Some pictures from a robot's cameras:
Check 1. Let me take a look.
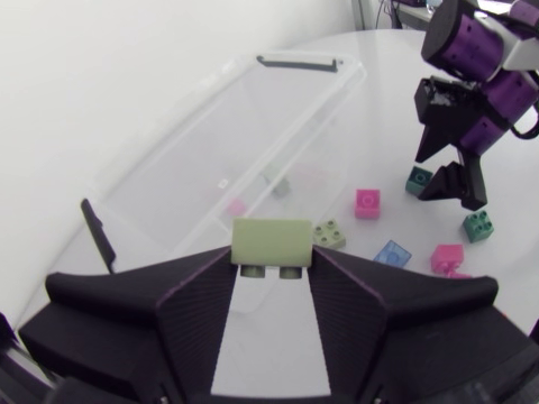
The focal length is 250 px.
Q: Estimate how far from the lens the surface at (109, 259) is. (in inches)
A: 5.6 inches
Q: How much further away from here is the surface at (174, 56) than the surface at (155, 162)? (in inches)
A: 9.2 inches
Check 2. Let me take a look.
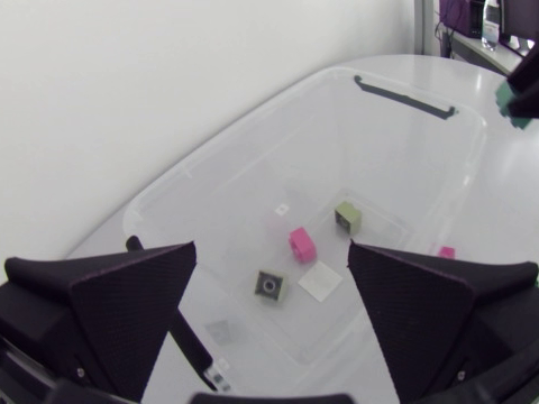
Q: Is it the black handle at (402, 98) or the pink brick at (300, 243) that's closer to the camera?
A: The black handle
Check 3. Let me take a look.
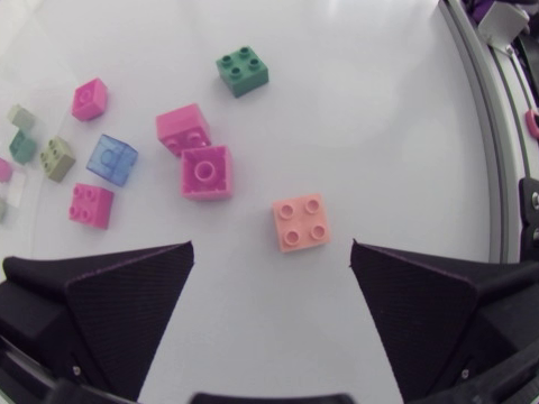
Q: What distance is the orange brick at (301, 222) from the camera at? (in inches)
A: 6.0 inches
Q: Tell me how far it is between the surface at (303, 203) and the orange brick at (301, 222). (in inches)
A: 0.5 inches
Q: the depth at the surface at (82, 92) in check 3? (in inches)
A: 7.2 inches
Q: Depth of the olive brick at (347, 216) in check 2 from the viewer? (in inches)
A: 12.0 inches
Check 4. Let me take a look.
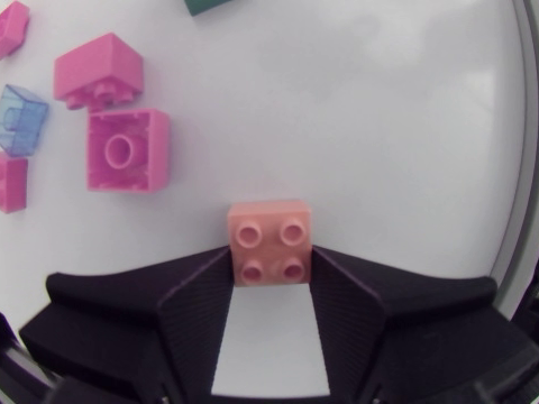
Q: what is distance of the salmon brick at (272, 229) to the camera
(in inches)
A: 3.5 inches
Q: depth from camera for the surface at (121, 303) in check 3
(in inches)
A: 2.2 inches
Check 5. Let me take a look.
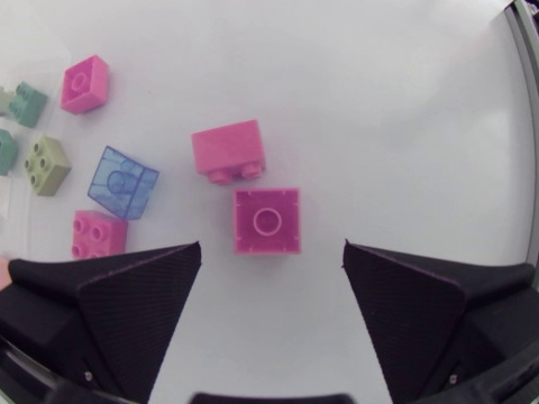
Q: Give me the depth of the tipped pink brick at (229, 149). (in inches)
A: 4.4 inches
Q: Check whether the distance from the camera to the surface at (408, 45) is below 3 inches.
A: No
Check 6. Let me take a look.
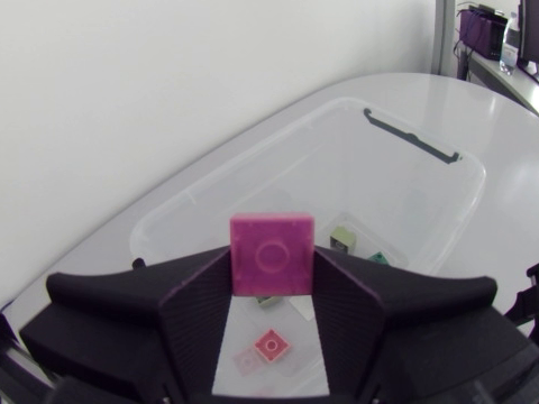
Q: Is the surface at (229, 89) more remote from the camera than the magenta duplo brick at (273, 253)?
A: Yes
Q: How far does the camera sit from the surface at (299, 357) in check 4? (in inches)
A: 5.2 inches
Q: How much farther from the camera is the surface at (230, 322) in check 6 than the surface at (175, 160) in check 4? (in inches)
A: 7.9 inches
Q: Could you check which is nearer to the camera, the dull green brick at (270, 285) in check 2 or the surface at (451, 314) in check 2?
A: The surface at (451, 314) in check 2
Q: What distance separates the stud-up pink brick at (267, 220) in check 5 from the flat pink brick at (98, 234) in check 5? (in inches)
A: 3.9 inches
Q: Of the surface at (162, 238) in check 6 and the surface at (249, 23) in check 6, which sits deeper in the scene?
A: The surface at (249, 23) in check 6
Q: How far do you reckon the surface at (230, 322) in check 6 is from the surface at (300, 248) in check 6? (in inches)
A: 10.3 inches
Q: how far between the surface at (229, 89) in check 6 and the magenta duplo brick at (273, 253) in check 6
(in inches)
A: 19.3 inches
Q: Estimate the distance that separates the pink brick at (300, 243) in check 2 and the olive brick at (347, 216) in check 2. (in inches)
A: 2.6 inches
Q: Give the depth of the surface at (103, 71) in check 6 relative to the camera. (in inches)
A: 12.6 inches
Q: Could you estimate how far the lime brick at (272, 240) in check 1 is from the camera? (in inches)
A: 3.9 inches
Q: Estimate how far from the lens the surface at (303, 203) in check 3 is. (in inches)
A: 6.1 inches
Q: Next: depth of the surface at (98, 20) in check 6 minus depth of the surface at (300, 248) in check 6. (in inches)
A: 6.5 inches
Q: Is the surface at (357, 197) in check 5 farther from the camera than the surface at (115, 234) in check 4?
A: Yes
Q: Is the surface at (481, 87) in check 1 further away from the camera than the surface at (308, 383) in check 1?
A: No
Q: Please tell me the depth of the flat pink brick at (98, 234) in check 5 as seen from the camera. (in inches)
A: 4.9 inches
